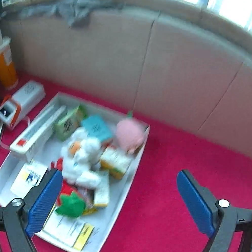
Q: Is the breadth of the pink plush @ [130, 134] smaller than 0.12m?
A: yes
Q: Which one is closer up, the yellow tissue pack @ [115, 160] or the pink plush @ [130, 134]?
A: The yellow tissue pack, by the look of it.
